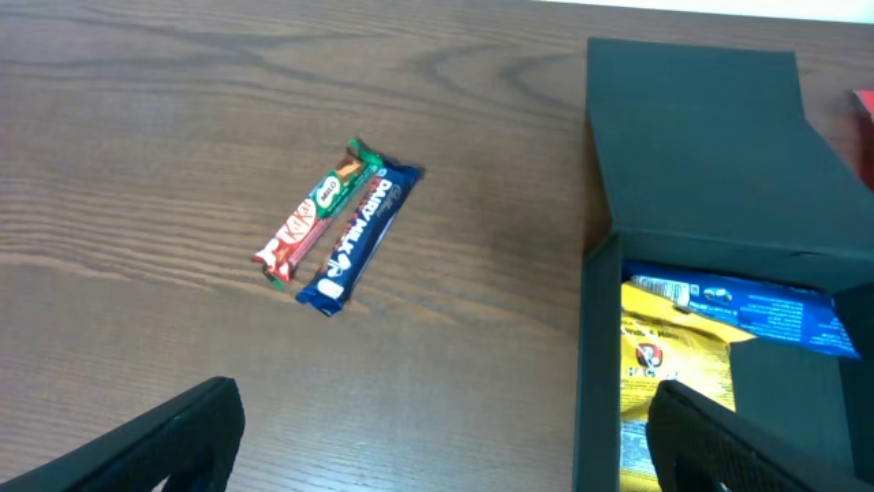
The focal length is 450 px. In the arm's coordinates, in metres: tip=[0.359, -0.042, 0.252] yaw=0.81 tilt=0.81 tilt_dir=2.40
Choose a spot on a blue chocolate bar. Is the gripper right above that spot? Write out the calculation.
Blue chocolate bar: at (325, 293)
Going straight down, the gripper lands at: (444, 408)
Gap right in the picture ~ -0.095 m
Gap up in the picture ~ 0.085 m
Picture right, in the arm's axes = (cos(yaw), sin(yaw)) = (cos(0.81), sin(0.81)) = (0.689, 0.724)
Picture up, in the arm's axes = (-sin(yaw), cos(yaw)) = (-0.724, 0.689)
Move = gap right * picture right + gap up * picture up = -0.095 * (0.689, 0.724) + 0.085 * (-0.724, 0.689) = (-0.127, -0.010) m
Goal = tip + move = (0.359, -0.042) + (-0.127, -0.010) = (0.232, -0.052) m
Distance to move = sqrt((-0.127)**2 + (-0.010)**2) = 0.127 m
Lined up (within 0.02 m)? 0.127 >= 0.02, so no
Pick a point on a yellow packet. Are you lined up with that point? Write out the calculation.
Yellow packet: at (675, 342)
Going straight down, the gripper lands at: (444, 408)
Gap right in the picture ~ 0.161 m
Gap up in the picture ~ 0.043 m
Picture right, in the arm's axes = (cos(yaw), sin(yaw)) = (cos(0.81), sin(0.81)) = (0.689, 0.724)
Picture up, in the arm's axes = (-sin(yaw), cos(yaw)) = (-0.724, 0.689)
Move = gap right * picture right + gap up * picture up = 0.161 * (0.689, 0.724) + 0.043 * (-0.724, 0.689) = (0.080, 0.146) m
Goal = tip + move = (0.359, -0.042) + (0.080, 0.146) = (0.439, 0.104) m
Distance to move = sqrt(0.080**2 + 0.146**2) = 0.166 m
Lined up (within 0.02 m)? 0.166 >= 0.02, so no
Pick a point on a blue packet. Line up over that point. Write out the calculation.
Blue packet: at (784, 313)
Going straight down, the gripper lands at: (444, 408)
Gap right in the picture ~ 0.242 m
Gap up in the picture ~ 0.063 m
Picture right, in the arm's axes = (cos(yaw), sin(yaw)) = (cos(0.81), sin(0.81)) = (0.689, 0.724)
Picture up, in the arm's axes = (-sin(yaw), cos(yaw)) = (-0.724, 0.689)
Move = gap right * picture right + gap up * picture up = 0.242 * (0.689, 0.724) + 0.063 * (-0.724, 0.689) = (0.121, 0.219) m
Goal = tip + move = (0.359, -0.042) + (0.121, 0.219) = (0.480, 0.177) m
Distance to move = sqrt(0.121**2 + 0.219**2) = 0.250 m
Already lined up (within 0.02 m)? 0.250 >= 0.02, so no
